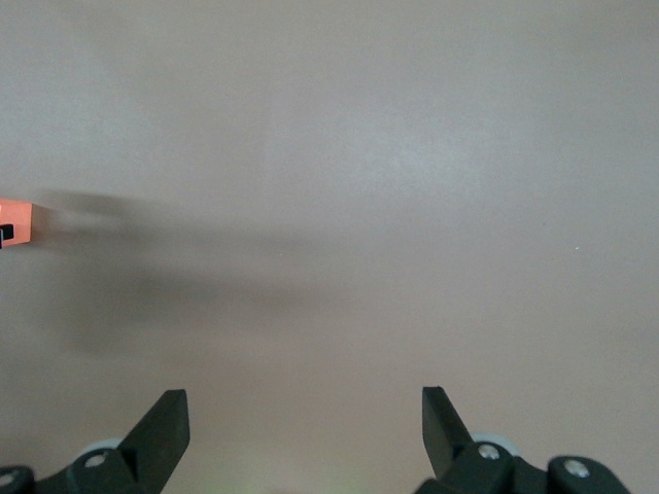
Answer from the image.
How far is the orange block @ <13, 224> located from the point at <302, 197>? [mm] Just the number.
Answer: 440
Q: distance between the point at <513, 173> and the point at <338, 271>? [mm] Just the number.
Answer: 307
How far off is the point at <259, 475> from whoever took this picture? [mm] Just the number.
Answer: 695
What's the camera depth reading for the orange block @ <13, 224>? [mm] Just the number.
Answer: 600
What's the range from the camera to the point at <338, 271>? [mm] Just the number.
Answer: 635
What distance is the point at <13, 144> from the camera at? [mm] Just the number.
Answer: 617
How far does the point at <297, 272> lie from the point of view of this shot? [mm] Just the number.
Answer: 637
camera to the point at <513, 173> distance pls
[mm] Just the number.
Answer: 603
